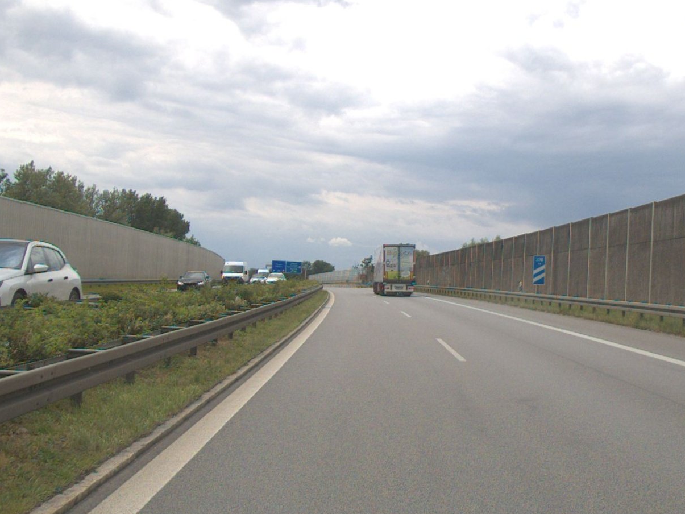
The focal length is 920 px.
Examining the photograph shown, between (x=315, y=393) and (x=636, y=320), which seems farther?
(x=636, y=320)

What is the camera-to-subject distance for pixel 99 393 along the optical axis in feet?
31.6

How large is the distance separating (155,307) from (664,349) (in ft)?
35.1

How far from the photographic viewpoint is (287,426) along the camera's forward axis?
947 centimetres

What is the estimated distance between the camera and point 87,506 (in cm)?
611

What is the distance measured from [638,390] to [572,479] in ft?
19.0

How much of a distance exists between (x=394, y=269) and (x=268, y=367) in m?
57.6

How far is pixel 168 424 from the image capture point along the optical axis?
359 inches

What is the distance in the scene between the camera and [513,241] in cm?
6318

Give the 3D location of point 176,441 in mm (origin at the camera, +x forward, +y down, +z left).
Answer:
(8560, 1622, 1530)

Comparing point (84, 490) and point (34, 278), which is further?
point (34, 278)

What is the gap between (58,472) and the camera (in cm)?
660

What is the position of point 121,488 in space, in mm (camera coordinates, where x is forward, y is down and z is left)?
(6631, 1574, 1573)

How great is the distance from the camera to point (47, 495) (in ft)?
19.7

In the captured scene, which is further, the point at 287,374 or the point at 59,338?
the point at 287,374

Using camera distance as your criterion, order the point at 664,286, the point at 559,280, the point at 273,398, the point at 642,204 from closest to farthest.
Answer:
1. the point at 273,398
2. the point at 664,286
3. the point at 642,204
4. the point at 559,280

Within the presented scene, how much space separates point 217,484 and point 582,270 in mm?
39268

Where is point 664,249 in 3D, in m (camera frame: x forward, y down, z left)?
(32.55, -0.25, -11.63)

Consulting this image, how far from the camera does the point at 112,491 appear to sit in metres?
6.60

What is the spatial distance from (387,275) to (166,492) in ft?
218

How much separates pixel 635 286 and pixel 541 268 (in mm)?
13801

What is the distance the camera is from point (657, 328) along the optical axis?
26.8 metres

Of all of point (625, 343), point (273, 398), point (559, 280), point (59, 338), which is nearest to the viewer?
point (59, 338)
